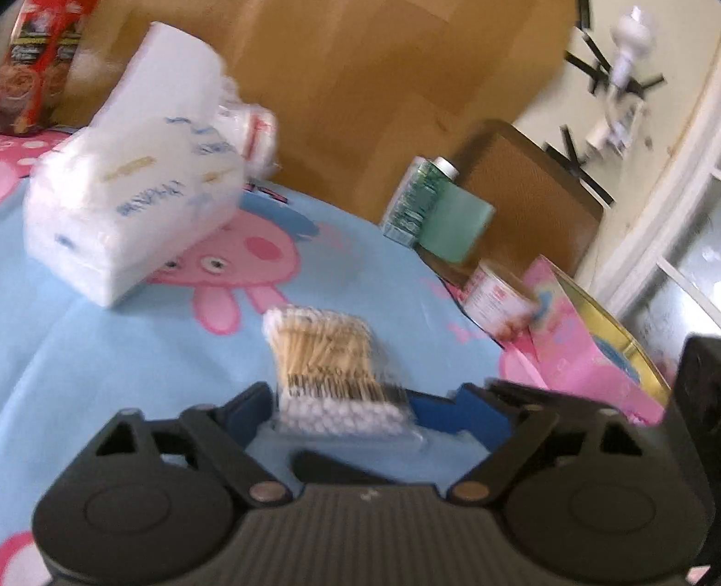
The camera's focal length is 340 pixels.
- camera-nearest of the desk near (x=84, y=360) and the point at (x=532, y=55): The desk near (x=84, y=360)
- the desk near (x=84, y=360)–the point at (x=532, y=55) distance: 0.584 m
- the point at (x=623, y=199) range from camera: 0.542 m
